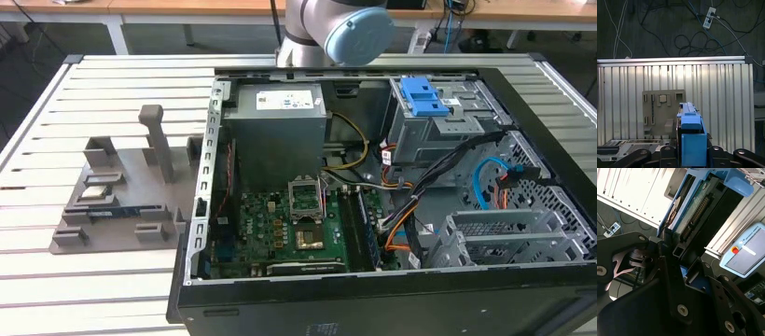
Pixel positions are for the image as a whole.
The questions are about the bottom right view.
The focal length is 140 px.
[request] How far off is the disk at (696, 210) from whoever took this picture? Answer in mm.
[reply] The disk at (696, 210) sits about 116 mm away.
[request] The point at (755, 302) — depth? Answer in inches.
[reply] Depth: 87 in.
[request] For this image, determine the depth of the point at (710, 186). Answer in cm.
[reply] The point at (710, 186) sits about 11 cm away.
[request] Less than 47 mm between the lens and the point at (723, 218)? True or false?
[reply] False
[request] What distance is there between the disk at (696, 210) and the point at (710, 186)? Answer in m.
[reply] It comes to 0.02 m.
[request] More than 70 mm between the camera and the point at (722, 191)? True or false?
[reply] True
